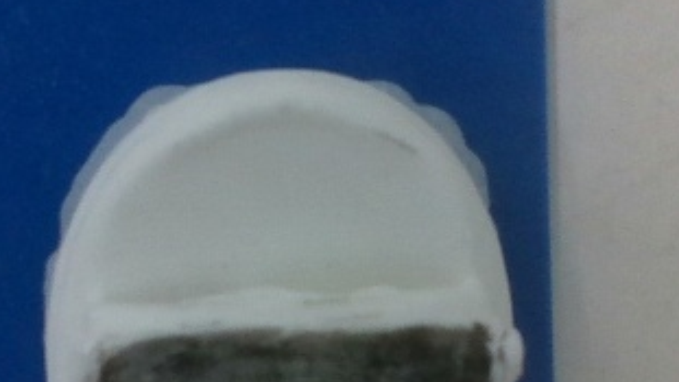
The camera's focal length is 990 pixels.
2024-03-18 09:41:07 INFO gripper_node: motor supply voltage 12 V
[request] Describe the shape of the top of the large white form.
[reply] It is rounded like a dome or an arch.
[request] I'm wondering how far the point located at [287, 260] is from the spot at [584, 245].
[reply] ~6.8 centimetres.
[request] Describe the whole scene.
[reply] A pale, whitish form with a domed top and faint translucent wavy edges stands out against a deep blue background. A dark, blackish-grey area lies across its lower part, and a plain light grey strip runs down the right side of the view.
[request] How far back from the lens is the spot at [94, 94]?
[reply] ~13.6 centimetres.
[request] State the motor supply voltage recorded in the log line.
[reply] 12 V
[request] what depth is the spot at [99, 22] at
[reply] ~13.4 centimetres.
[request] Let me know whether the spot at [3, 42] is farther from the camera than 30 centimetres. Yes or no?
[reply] No.
